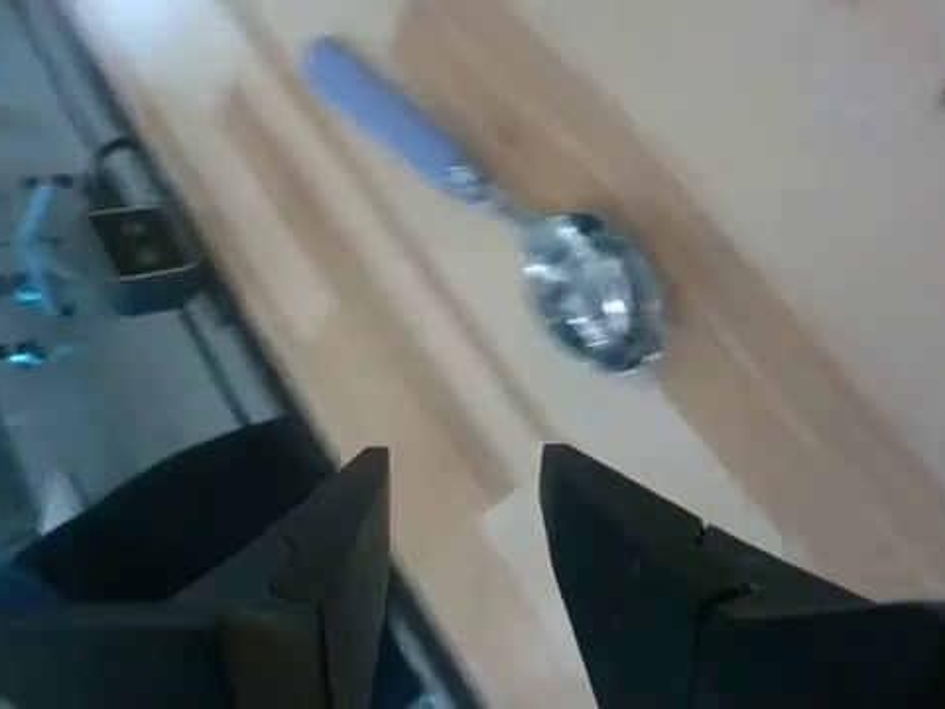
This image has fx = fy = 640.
**Are the jaws nearer the lavender handle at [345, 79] or the spoon?**
the spoon

